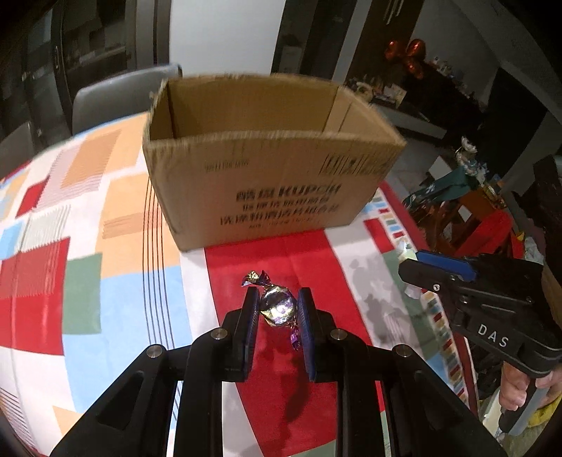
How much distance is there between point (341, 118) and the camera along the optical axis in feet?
0.85

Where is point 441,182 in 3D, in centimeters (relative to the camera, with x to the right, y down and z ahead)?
(41.7, -14.3, 42.3)

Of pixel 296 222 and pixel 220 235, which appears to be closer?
pixel 220 235

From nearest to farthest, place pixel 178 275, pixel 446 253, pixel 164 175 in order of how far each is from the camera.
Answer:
1. pixel 164 175
2. pixel 178 275
3. pixel 446 253

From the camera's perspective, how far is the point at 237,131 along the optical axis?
0.27 metres

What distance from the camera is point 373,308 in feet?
0.79

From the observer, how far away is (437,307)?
25.3 cm

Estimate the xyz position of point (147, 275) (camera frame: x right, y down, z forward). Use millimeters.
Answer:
(-150, 42, 213)

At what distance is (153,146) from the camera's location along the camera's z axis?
0.11m

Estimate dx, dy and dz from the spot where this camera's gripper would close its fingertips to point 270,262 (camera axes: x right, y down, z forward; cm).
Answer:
(-0.9, -0.7, 12.0)

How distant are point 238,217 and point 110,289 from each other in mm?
178

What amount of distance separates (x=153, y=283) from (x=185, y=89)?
0.745 feet

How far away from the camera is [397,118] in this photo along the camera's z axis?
197.8cm

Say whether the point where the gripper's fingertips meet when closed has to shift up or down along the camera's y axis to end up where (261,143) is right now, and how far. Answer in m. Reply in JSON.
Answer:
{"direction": "up", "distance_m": 0.099}

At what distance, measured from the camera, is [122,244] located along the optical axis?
225mm

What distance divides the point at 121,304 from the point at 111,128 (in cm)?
44.3

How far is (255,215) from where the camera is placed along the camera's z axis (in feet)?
0.70

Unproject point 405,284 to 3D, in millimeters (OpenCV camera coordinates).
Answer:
(182, 65, 265)

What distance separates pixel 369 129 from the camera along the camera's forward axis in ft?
0.72

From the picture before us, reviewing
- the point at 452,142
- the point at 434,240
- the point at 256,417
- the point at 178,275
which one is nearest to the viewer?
the point at 256,417

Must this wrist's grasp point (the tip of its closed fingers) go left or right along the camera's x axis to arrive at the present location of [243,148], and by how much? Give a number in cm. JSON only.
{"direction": "left", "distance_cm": 2.3}

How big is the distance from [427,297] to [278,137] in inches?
11.81

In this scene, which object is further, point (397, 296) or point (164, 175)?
point (397, 296)

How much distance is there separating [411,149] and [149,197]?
9.397ft

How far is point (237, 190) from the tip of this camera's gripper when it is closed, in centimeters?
9.2

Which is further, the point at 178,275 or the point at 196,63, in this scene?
the point at 196,63

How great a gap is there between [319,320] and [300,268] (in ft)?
0.54
